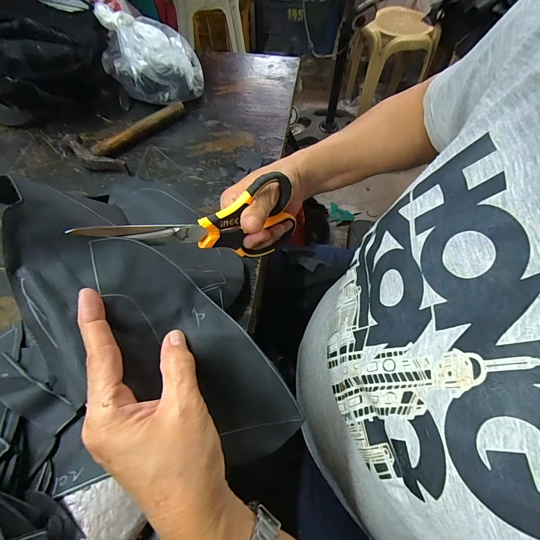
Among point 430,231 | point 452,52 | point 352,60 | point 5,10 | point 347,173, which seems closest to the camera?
point 430,231

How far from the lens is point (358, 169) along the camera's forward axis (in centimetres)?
35.3

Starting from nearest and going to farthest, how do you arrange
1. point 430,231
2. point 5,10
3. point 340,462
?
point 430,231, point 340,462, point 5,10

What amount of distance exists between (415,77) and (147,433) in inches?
83.14

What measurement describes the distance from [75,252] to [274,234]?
176 mm

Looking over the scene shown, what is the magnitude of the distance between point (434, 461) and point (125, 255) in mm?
233

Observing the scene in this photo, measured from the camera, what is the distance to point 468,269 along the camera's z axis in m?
0.19

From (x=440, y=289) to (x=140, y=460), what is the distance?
7.80 inches

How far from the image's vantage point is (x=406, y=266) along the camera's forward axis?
22.3 centimetres

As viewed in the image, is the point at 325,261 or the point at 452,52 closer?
the point at 325,261

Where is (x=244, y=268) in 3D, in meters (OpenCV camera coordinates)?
(-0.031, -0.002, 0.359)

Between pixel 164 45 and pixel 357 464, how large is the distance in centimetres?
62.4

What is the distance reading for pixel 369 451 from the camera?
237 mm

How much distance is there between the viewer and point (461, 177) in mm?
204

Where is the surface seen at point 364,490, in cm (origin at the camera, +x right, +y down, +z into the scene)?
(8.4, 19.7, 29.3)

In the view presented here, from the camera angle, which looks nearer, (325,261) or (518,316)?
(518,316)

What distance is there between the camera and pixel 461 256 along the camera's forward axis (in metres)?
0.19

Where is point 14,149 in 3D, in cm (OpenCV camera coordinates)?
(-41.7, -19.7, 48.3)

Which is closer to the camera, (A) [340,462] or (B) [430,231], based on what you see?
(B) [430,231]

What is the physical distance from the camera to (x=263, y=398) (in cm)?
23.5

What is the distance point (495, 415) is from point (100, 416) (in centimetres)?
19.9

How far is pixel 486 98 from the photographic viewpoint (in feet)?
0.71

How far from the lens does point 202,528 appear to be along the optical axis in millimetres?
163
